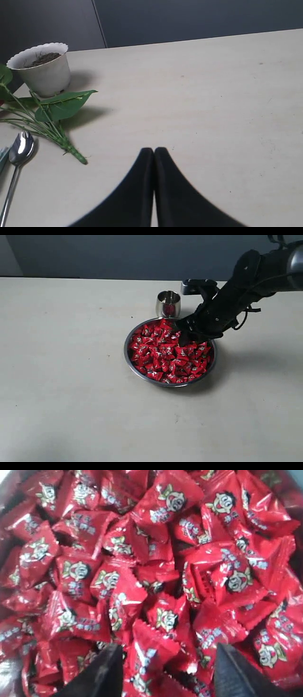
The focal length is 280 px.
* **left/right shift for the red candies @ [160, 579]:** 0.005 m to the left.
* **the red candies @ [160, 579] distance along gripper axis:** 0.056 m.
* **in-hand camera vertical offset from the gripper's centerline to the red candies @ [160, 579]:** 0.020 m up.
